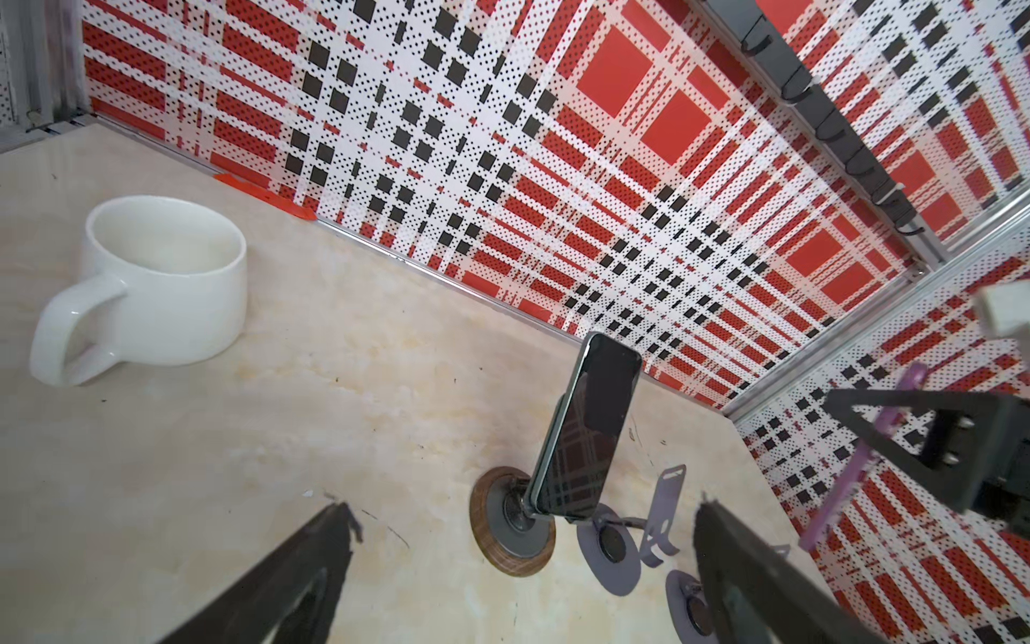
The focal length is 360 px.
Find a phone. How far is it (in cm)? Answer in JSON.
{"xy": [566, 481], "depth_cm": 29.9}
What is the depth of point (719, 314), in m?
0.719
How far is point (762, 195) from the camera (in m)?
0.570
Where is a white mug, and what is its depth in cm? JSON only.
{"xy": [162, 307], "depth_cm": 23.7}
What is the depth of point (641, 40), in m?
0.431
